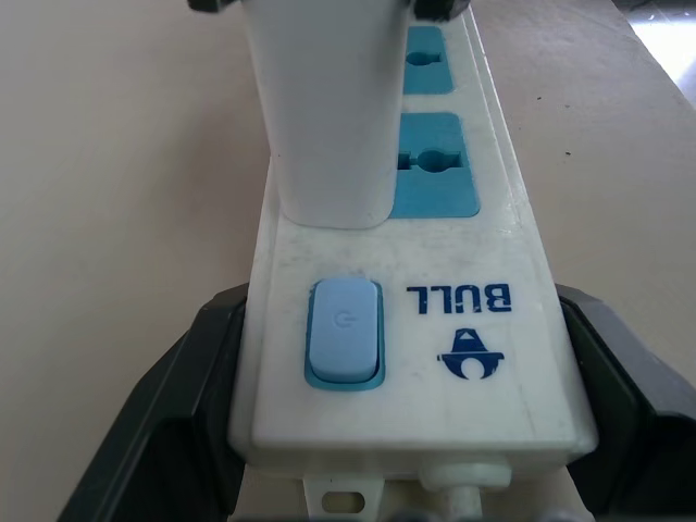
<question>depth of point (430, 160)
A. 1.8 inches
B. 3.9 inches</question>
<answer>B. 3.9 inches</answer>
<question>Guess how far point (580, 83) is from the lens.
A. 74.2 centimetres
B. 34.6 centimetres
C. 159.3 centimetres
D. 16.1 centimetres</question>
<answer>D. 16.1 centimetres</answer>
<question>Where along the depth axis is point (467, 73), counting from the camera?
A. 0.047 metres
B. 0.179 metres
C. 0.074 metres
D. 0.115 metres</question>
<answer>D. 0.115 metres</answer>
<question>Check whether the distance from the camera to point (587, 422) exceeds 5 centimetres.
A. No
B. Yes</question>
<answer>B. Yes</answer>
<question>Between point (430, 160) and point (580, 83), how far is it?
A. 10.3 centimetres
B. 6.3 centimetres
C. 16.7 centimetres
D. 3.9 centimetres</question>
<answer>A. 10.3 centimetres</answer>
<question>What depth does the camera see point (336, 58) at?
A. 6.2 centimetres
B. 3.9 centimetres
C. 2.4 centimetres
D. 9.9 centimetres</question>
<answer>A. 6.2 centimetres</answer>
